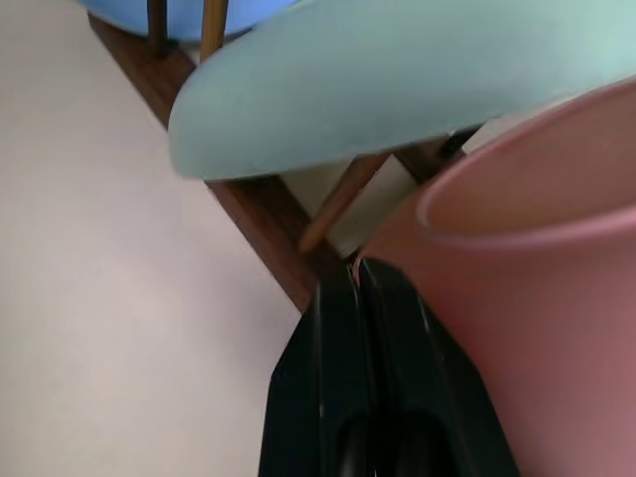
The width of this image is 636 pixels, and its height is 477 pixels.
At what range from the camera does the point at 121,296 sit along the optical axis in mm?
178

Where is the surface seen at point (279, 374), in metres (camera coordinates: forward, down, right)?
(0.065, 0.020, -0.006)

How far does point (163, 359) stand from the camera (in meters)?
0.174

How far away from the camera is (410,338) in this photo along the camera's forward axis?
66 millimetres

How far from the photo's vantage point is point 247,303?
0.194m

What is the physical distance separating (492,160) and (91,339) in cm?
16.4

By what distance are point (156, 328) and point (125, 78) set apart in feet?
0.421

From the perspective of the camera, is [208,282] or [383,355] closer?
[383,355]

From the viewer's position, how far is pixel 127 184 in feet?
0.646

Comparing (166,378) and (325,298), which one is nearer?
(325,298)

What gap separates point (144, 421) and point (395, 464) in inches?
5.25

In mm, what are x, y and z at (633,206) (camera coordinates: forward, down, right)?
(66, -5, 48)

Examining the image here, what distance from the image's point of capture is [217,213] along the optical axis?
8.13 inches

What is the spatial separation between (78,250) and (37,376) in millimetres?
51

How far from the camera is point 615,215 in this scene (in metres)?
0.066

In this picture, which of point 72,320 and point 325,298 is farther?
point 72,320

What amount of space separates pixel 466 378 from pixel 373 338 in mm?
15

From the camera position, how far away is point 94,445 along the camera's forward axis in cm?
15.6

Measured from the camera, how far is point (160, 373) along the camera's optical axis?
172 mm

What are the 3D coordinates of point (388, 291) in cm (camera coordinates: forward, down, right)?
(7.5, 0.9, 1.2)

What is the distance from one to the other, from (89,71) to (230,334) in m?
0.148
